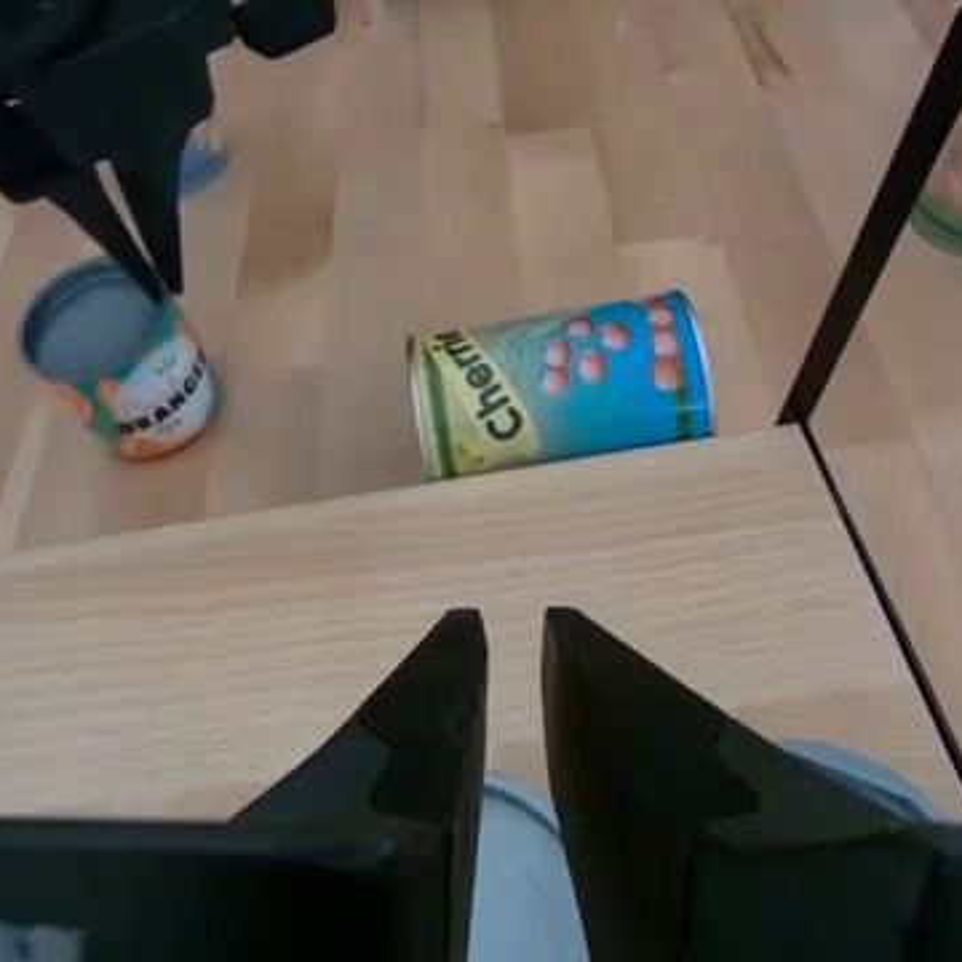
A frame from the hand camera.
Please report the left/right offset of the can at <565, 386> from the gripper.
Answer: right 35 mm
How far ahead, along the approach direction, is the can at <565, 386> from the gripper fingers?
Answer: roughly 186 mm
